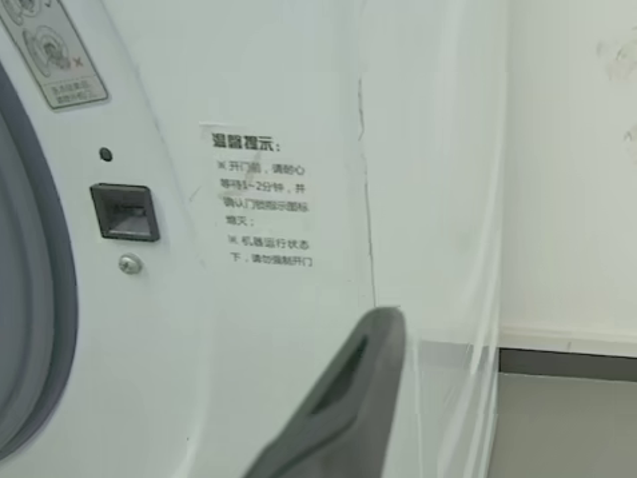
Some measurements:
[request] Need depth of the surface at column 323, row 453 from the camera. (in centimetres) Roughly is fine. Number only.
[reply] 8
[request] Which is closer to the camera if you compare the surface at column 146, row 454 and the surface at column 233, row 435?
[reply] surface at column 233, row 435
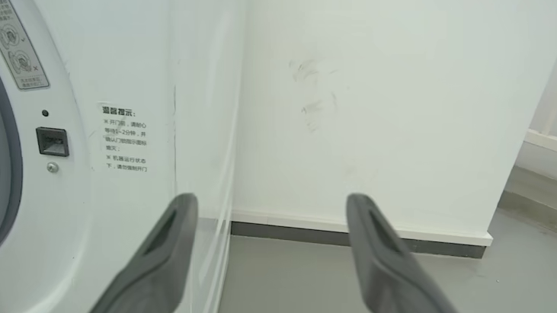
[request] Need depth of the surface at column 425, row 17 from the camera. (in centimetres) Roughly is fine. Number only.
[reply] 82
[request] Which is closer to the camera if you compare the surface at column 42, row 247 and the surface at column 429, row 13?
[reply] surface at column 42, row 247
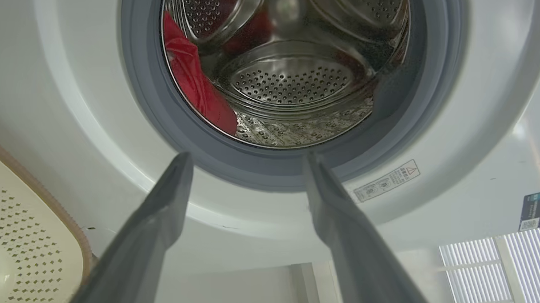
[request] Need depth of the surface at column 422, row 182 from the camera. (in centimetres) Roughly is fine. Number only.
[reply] 35
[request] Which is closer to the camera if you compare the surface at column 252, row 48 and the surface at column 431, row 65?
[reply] surface at column 431, row 65
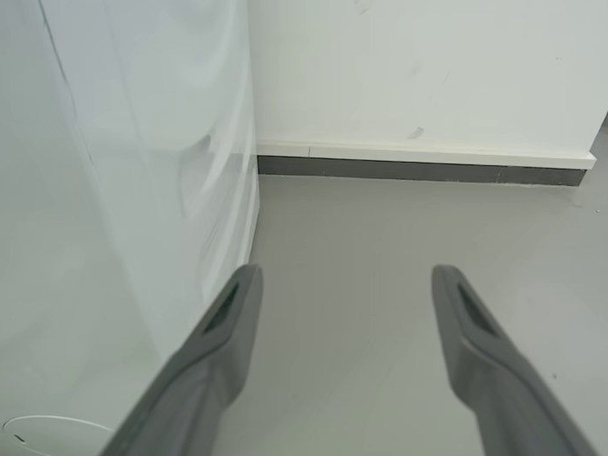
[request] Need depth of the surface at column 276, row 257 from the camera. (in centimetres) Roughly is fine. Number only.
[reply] 73
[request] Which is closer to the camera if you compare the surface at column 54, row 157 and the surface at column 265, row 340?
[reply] surface at column 54, row 157
